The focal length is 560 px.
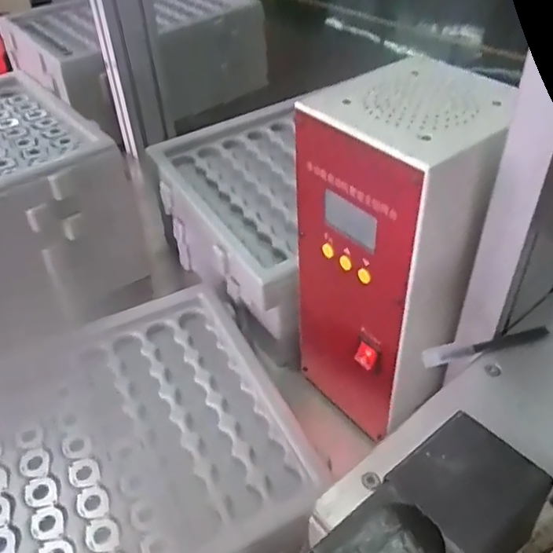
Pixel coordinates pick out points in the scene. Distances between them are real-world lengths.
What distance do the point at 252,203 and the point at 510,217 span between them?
1.135 ft

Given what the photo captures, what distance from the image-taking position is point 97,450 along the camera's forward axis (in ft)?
1.603

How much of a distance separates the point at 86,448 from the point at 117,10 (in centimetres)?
82.6

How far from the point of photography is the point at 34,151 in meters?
0.625

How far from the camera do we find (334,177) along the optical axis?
0.397m

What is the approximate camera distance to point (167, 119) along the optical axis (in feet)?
3.936

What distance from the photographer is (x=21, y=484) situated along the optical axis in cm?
46.6

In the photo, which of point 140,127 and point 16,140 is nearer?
point 16,140

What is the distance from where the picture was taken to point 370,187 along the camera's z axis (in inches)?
14.43

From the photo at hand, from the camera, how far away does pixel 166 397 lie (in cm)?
53.5

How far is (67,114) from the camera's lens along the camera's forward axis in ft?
2.314

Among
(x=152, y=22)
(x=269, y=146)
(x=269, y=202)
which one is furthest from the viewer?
(x=152, y=22)

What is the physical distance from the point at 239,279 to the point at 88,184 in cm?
19.5

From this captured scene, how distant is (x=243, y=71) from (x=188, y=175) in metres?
0.587

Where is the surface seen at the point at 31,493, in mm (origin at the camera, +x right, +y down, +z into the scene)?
(-201, 178, 459)

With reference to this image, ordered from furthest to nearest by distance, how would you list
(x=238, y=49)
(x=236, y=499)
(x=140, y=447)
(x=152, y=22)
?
(x=238, y=49) → (x=152, y=22) → (x=140, y=447) → (x=236, y=499)

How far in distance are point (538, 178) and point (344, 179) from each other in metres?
0.124

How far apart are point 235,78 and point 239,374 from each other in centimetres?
82.8

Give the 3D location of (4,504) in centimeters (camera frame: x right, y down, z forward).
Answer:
(-21.9, 18.4, 45.3)

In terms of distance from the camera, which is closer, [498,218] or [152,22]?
[498,218]

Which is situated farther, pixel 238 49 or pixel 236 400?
pixel 238 49

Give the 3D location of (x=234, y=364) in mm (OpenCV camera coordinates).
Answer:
(-42, 88, 557)

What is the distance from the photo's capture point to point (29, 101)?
29.40 inches
